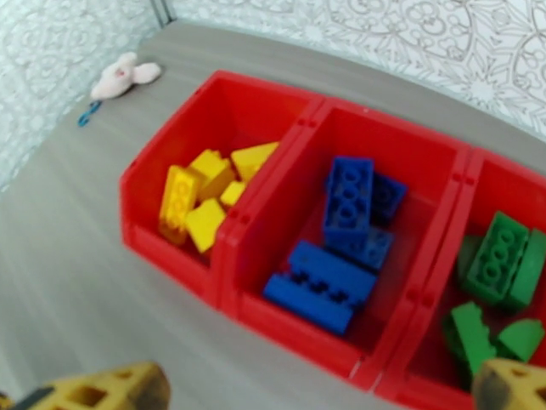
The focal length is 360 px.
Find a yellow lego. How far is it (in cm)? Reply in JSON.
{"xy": [204, 220], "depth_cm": 27.9}
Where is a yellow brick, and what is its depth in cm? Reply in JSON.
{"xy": [182, 185], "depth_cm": 28.7}
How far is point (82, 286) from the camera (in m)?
0.292
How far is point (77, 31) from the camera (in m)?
0.439
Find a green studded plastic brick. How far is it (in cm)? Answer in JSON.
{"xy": [493, 267], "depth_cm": 23.2}
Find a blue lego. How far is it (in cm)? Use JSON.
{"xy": [350, 185], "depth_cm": 26.8}
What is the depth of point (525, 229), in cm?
24.3
